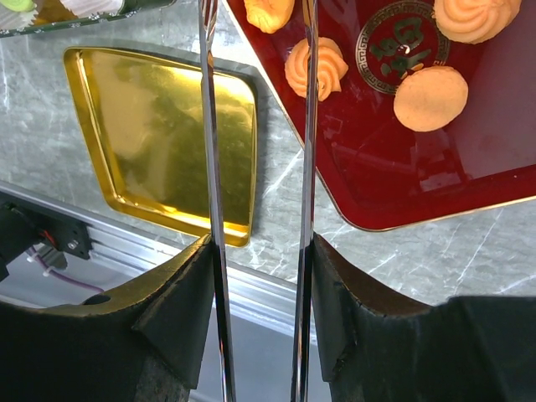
- You're trying to reach the red tray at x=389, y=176. Move left or right?
- Right.
- need to line the fingers up with the swirl cookie at x=467, y=21, which way, left or right?
- Right.
- Give the along-axis distance from the fingertip plane to the swirl cookie at x=467, y=21. Report lengths in inches.
- 4.2 in.
